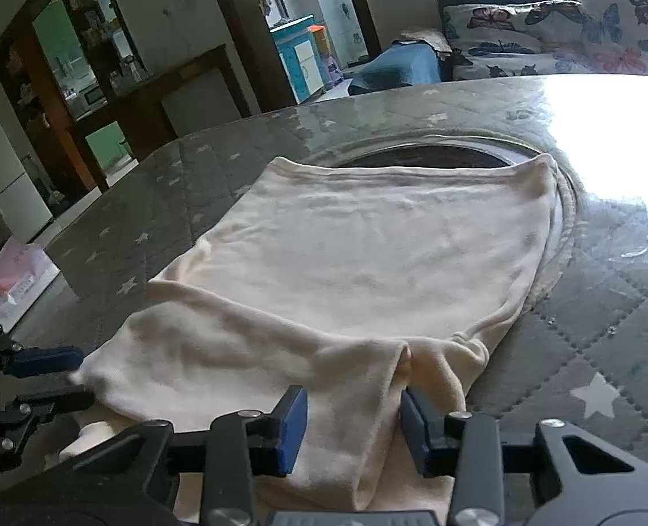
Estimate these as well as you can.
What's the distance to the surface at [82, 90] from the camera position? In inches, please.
159.2 in
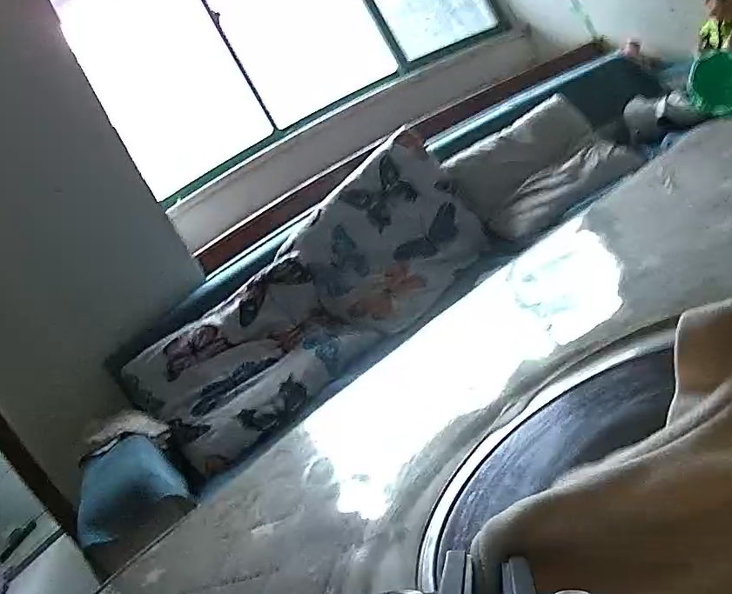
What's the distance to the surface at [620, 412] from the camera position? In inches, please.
12.0 in
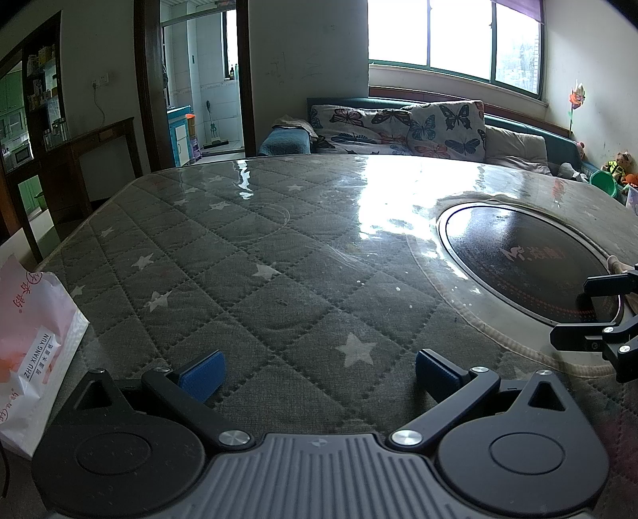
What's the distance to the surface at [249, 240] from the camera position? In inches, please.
11.2 in
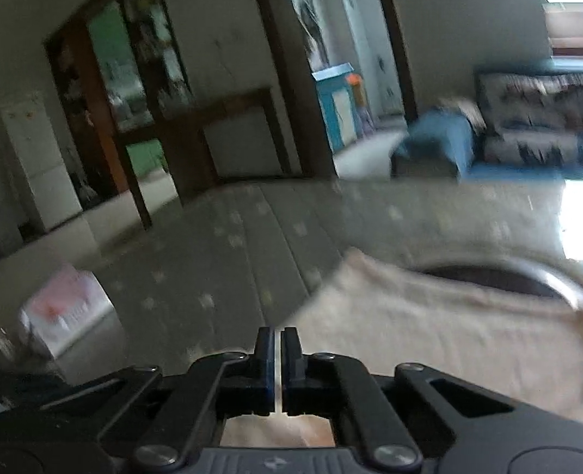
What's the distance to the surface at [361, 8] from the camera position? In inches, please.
154.4 in
